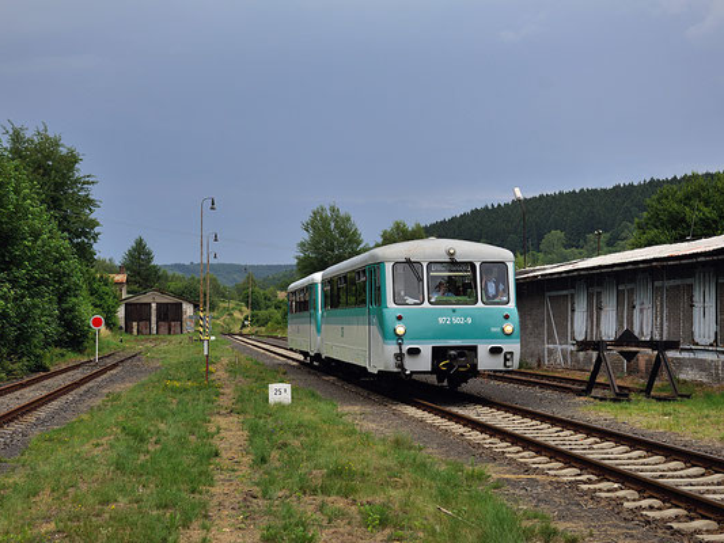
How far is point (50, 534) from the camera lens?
582 centimetres

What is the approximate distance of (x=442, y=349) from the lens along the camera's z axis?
14346 mm

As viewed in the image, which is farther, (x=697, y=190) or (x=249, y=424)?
(x=697, y=190)

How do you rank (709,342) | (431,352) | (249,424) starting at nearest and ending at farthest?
(249,424), (431,352), (709,342)

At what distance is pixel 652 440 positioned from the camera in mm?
9987

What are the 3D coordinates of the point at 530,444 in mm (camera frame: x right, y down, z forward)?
(2326, 2393, 9853)

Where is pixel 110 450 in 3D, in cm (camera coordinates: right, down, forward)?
(-347, 246, 970)

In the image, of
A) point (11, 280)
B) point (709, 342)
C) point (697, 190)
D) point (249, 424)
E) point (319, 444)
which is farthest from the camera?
point (697, 190)

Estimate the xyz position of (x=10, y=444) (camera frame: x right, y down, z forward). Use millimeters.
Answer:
(-5414, 2666, 10792)

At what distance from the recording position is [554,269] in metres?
25.0

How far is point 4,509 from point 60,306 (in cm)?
2879

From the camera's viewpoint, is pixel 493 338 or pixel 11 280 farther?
pixel 11 280

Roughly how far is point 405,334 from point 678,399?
5808 millimetres

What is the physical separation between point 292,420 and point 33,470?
15.1 feet

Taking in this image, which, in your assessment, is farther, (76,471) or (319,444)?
(319,444)

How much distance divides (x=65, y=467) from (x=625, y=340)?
11.3 m

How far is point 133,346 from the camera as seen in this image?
1912 inches

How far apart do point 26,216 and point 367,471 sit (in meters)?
18.9

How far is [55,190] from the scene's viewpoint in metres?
42.9

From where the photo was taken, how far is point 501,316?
14538 mm

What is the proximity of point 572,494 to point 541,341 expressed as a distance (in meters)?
18.0

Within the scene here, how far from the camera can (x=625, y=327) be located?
791 inches

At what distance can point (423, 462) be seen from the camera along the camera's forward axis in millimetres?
8629
